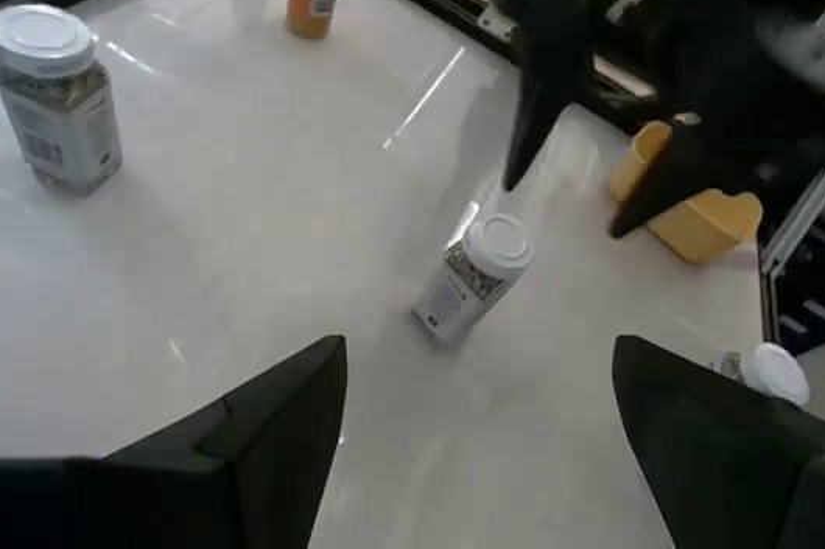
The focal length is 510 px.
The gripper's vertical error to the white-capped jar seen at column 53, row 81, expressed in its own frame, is 6.1cm up.
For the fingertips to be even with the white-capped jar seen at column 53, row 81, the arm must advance 19.6cm.
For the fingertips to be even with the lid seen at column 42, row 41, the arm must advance 19.4cm.
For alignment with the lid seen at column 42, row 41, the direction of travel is left.
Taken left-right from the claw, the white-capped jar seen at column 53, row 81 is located 22.2cm left.
